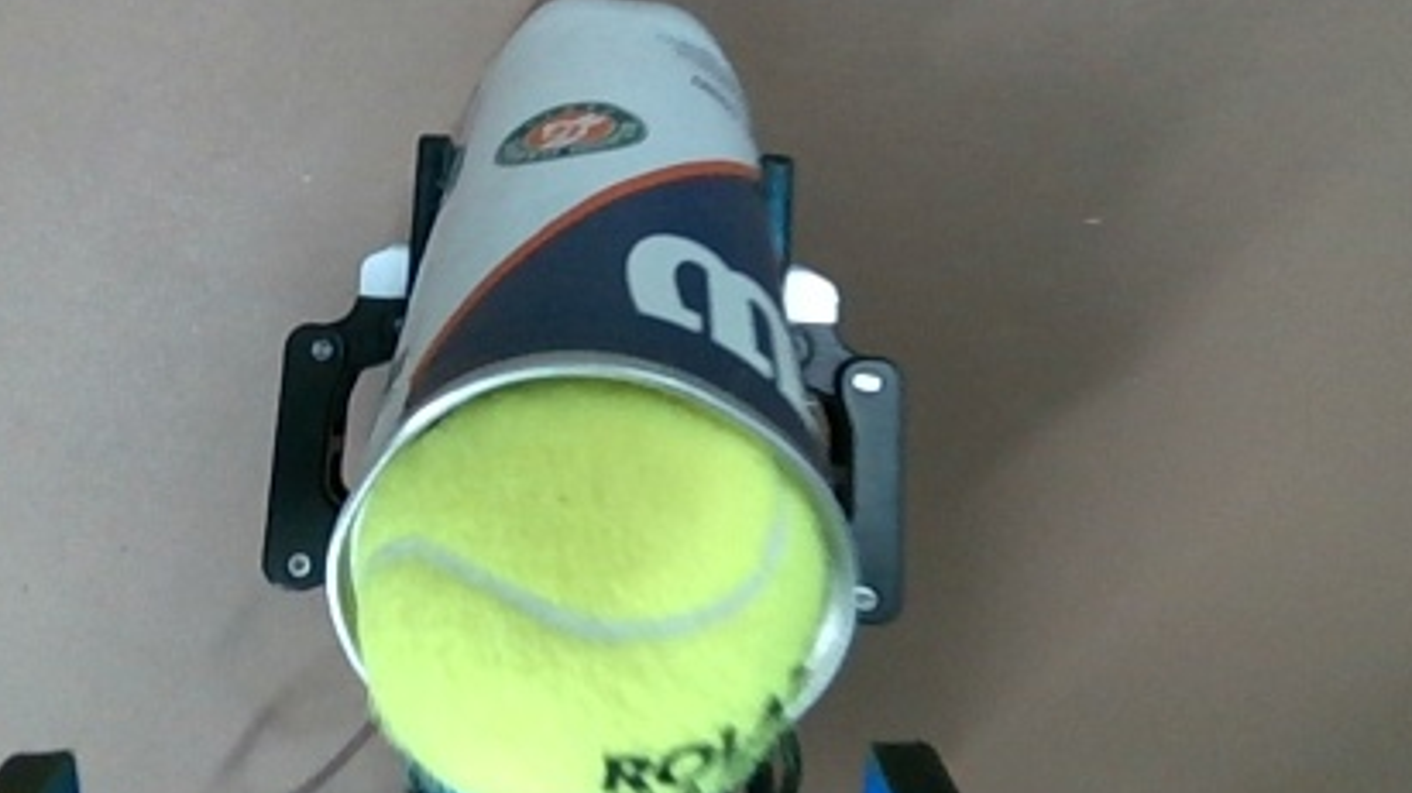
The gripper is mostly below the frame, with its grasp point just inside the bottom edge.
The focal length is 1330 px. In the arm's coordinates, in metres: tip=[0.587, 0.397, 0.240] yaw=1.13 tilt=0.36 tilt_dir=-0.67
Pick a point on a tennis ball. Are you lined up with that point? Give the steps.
Tennis ball: pixel (592, 643)
Going straight down, the gripper lands at: (484, 722)
Offset right in the picture ~ 0.014 m
Offset up in the picture ~ 0.011 m
Picture right, in the arm's axes = (cos(yaw), sin(yaw)) = (cos(1.13), sin(1.13)) = (0.427, 0.904)
Picture up, in the arm's axes = (-sin(yaw), cos(yaw)) = (-0.904, 0.427)
Move = offset right * picture right + offset up * picture up = 0.014 * (0.427, 0.904) + 0.011 * (-0.904, 0.427) = (-0.004, 0.017) m
Target = tip + move = (0.587, 0.397) + (-0.004, 0.017) = (0.583, 0.414) m
Length of the move = sqrt((-0.004)**2 + 0.017**2) = 0.017 m
Lined up (within 0.02 m)? 0.017 < 0.02, so yes
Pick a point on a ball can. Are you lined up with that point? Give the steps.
Ball can: pixel (613, 252)
Going straight down, the gripper lands at: (484, 722)
Offset right in the picture ~ 0.013 m
Offset up in the picture ~ 0.042 m
Picture right, in the arm's axes = (cos(yaw), sin(yaw)) = (cos(1.13), sin(1.13)) = (0.427, 0.904)
Picture up, in the arm's axes = (-sin(yaw), cos(yaw)) = (-0.904, 0.427)
Move = offset right * picture right + offset up * picture up = 0.013 * (0.427, 0.904) + 0.042 * (-0.904, 0.427) = (-0.032, 0.030) m
Target = tip + move = (0.587, 0.397) + (-0.032, 0.030) = (0.555, 0.427) m
Length of the move = sqrt((-0.032)**2 + 0.030**2) = 0.044 m
Lined up (within 0.02 m)? 0.044 >= 0.02, so no
